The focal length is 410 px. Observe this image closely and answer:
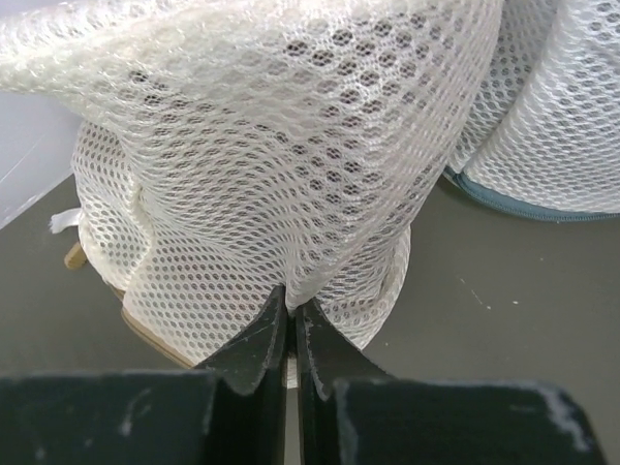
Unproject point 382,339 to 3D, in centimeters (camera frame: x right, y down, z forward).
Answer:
(3.5, 5.1, 19.2)

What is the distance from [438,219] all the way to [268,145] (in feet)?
0.389

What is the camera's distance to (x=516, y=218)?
7.55 inches

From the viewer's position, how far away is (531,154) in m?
0.163

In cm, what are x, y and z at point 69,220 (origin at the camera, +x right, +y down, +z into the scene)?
(-13.2, -0.6, 21.9)

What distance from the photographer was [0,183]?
21.2cm

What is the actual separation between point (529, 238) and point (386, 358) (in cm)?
8.7

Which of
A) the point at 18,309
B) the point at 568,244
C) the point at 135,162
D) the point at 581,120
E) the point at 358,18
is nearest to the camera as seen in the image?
the point at 358,18

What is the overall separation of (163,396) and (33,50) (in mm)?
95

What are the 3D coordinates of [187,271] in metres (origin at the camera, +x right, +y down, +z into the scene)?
(-0.047, 0.015, 0.154)

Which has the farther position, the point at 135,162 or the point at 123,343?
the point at 123,343

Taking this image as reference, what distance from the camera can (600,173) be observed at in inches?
6.37

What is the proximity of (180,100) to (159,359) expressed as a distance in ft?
0.489

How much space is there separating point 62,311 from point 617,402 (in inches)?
10.71

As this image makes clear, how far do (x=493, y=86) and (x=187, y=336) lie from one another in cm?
15.5

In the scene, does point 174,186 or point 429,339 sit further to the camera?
point 429,339

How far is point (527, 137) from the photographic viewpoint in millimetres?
158

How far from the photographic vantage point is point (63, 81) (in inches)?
3.65

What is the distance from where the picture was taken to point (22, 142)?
0.200 m

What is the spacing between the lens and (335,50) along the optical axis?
0.080 metres

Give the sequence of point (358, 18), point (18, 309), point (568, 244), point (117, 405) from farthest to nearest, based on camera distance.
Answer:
point (18, 309)
point (568, 244)
point (358, 18)
point (117, 405)

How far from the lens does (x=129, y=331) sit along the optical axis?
0.206 m

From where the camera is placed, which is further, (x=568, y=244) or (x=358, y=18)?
(x=568, y=244)
